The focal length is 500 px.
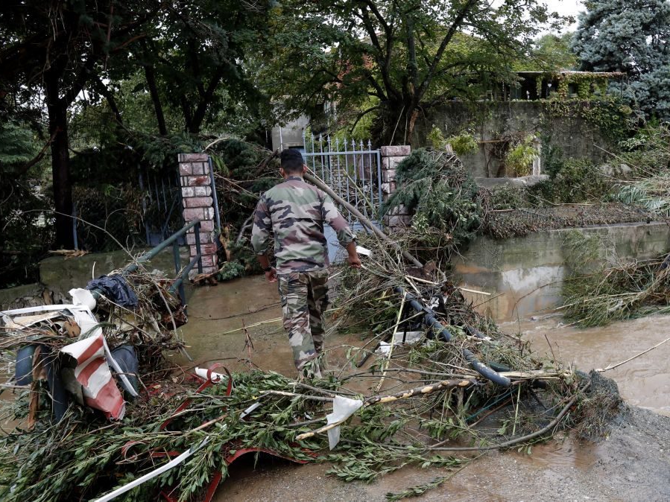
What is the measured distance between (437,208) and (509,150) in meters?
9.21

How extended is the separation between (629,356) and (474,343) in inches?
116

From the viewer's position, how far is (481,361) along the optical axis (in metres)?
3.23

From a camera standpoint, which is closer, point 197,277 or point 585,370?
point 585,370

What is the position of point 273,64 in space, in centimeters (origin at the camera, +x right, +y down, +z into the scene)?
(-123, -377, 1003)

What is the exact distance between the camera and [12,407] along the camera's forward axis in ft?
8.66

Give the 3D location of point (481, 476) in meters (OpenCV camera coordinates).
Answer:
(0.73, 1.12, 2.47)

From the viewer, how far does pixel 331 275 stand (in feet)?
18.4

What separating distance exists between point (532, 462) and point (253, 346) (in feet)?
8.85

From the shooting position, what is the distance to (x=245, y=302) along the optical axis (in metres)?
6.09

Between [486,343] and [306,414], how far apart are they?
1.36 meters

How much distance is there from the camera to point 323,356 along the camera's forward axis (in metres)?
3.80

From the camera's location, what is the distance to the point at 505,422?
2867 millimetres

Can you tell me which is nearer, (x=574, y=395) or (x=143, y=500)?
(x=143, y=500)

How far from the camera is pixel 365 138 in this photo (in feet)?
41.1

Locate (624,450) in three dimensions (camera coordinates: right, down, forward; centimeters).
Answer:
(151, 104, 261)

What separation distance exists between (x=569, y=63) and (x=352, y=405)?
1378 centimetres

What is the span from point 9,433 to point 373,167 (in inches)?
292

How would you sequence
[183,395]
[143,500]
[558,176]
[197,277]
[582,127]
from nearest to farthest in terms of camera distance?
[143,500] < [183,395] < [197,277] < [558,176] < [582,127]

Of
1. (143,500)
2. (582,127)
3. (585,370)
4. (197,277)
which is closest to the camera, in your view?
(143,500)

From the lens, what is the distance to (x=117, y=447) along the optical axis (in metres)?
2.28

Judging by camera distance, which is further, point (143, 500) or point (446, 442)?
point (446, 442)

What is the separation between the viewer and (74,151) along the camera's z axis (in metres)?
7.83
